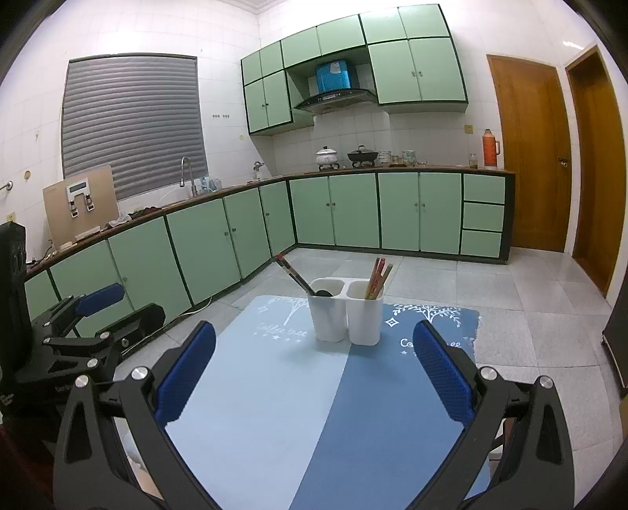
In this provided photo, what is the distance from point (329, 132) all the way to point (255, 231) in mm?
1433

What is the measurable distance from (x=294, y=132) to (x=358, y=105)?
884mm

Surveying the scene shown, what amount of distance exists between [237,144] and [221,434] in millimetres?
2705

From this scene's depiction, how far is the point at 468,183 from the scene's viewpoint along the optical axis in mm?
1524

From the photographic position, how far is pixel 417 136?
6.641ft

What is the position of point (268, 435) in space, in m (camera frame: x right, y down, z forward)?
(-0.072, 0.279, 0.296)

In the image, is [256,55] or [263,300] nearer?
[263,300]

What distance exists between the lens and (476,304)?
4.078ft

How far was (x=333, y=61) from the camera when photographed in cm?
182.2

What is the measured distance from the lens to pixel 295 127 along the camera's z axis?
99.10 inches

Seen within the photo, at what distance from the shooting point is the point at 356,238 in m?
2.25

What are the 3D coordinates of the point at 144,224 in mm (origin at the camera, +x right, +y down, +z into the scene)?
(-1047, -201, 1208)

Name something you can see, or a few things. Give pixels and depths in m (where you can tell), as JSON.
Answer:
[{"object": "white two-compartment utensil holder", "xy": [341, 317], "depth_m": 0.466}, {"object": "tiled floor", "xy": [522, 310]}, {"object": "blue mat", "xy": [298, 400], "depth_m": 0.360}]

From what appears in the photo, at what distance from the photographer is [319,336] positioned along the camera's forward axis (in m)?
0.51

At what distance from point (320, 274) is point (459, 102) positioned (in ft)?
6.13

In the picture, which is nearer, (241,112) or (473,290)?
(473,290)

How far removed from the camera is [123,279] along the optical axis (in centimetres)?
110.9

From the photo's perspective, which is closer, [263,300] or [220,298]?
[263,300]
